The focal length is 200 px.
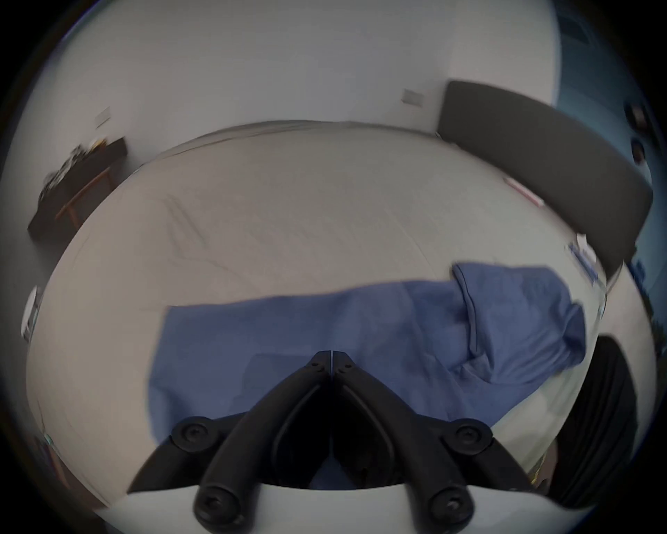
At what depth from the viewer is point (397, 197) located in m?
0.328

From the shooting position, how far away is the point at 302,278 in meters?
0.196

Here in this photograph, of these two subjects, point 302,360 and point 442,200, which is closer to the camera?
point 302,360

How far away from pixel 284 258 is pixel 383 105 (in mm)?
1386

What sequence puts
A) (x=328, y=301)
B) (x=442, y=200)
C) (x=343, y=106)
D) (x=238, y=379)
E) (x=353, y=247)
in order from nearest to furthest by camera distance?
(x=238, y=379), (x=328, y=301), (x=353, y=247), (x=442, y=200), (x=343, y=106)

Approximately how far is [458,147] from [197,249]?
1.419 metres

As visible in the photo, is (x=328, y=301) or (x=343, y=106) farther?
(x=343, y=106)

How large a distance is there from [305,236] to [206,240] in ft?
0.454

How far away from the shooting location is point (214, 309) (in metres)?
0.161

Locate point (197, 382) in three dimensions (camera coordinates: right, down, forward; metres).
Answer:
(-0.110, 0.093, 0.117)

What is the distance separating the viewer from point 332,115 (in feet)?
3.308

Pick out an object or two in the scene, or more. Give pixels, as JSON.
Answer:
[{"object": "shirt", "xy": [396, 325]}]

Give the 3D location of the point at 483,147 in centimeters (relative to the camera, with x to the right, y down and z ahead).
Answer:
(90.4, -73.2, 82.4)

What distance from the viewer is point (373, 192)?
0.333 m

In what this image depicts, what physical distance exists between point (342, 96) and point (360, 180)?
104.3 cm

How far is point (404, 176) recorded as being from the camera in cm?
41.2

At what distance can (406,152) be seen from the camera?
59.2 centimetres

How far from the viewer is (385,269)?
0.210m
